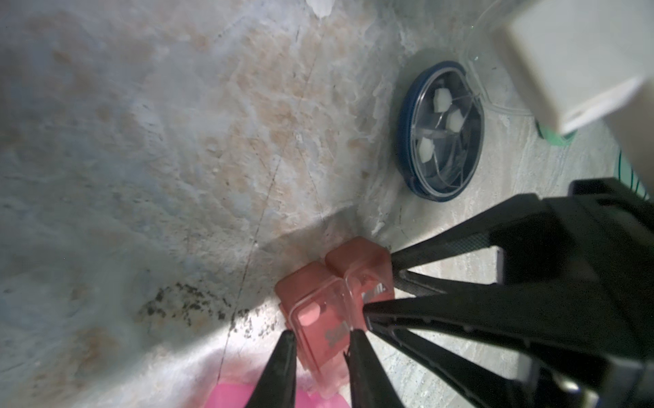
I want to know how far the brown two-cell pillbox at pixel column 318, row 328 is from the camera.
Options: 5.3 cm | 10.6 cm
10.6 cm
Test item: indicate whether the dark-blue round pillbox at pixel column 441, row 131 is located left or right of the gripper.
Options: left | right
right
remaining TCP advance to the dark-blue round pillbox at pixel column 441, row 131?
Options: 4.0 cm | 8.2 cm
8.2 cm
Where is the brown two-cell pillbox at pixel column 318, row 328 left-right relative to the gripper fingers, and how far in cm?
Left: 0.2 cm.
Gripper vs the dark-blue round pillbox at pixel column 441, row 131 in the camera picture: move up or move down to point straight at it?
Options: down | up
up
